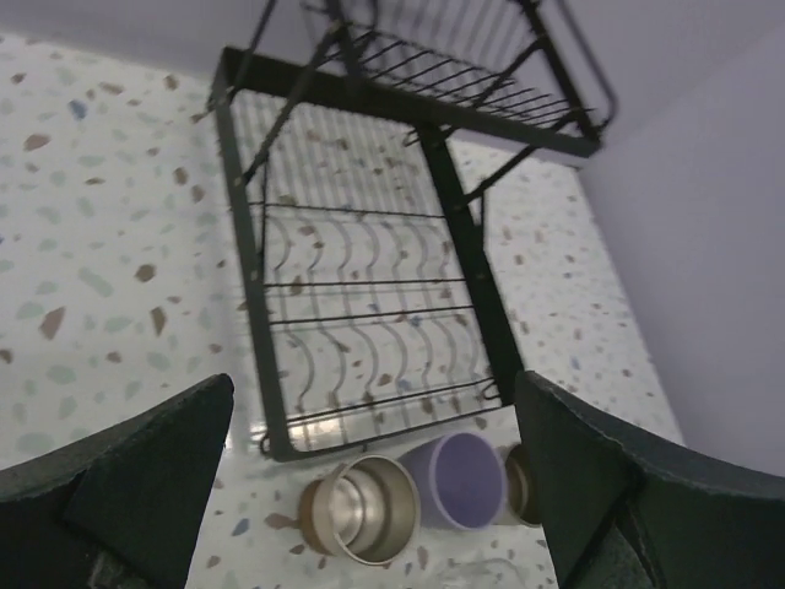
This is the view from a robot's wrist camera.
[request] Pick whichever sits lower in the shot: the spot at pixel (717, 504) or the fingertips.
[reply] the spot at pixel (717, 504)
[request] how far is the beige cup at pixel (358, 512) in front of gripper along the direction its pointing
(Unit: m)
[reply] roughly 0.055 m
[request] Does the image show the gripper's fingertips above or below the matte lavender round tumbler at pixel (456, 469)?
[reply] above
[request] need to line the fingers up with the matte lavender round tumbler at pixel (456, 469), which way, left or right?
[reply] right
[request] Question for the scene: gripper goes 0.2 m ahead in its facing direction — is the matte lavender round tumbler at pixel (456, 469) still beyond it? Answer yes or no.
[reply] no
